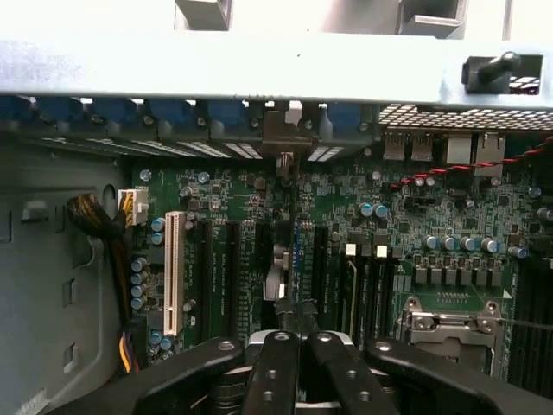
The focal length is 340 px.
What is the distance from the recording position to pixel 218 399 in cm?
9.4

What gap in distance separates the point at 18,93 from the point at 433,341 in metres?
0.27

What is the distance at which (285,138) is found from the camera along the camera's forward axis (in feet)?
0.43

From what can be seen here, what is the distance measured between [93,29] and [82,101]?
0.05 meters

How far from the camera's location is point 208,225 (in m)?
0.24

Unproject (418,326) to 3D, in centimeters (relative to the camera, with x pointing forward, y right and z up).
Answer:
(23.7, 10.0, -8.0)

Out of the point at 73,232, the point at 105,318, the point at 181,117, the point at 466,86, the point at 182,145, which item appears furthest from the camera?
the point at 105,318

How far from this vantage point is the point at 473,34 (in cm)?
24.4

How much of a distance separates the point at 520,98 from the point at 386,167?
0.479 ft

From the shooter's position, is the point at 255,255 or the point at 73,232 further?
the point at 255,255

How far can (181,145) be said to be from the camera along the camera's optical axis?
0.16 meters

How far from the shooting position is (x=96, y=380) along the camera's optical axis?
0.717ft

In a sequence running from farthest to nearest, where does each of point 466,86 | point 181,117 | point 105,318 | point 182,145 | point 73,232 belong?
point 105,318 → point 73,232 → point 182,145 → point 181,117 → point 466,86

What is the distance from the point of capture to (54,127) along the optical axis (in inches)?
5.20

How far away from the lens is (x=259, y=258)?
0.793 ft

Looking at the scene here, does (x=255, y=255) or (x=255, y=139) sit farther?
(x=255, y=255)

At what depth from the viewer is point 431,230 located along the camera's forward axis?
23.6 centimetres

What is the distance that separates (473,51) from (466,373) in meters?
0.08

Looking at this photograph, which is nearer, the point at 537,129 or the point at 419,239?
the point at 537,129

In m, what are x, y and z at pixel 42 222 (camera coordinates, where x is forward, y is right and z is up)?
(0.167, -0.115, -0.005)

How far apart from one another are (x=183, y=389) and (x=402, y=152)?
0.19 meters

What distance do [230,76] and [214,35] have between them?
11mm

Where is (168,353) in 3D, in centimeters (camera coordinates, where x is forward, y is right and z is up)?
(24.9, -7.9, -10.4)
